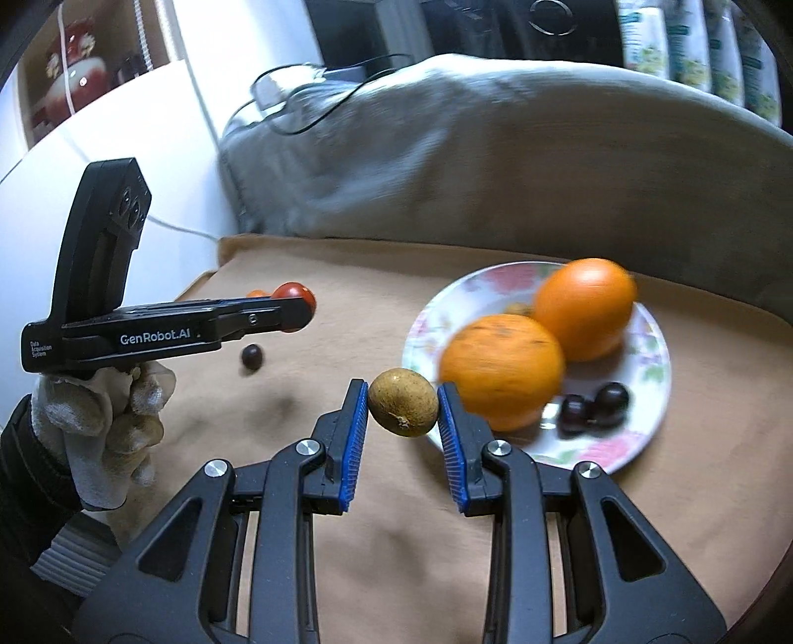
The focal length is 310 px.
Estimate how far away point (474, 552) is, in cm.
12.3
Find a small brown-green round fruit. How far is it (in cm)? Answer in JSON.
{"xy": [403, 402], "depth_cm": 10.5}
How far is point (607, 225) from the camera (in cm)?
19.8
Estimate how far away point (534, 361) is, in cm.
14.0
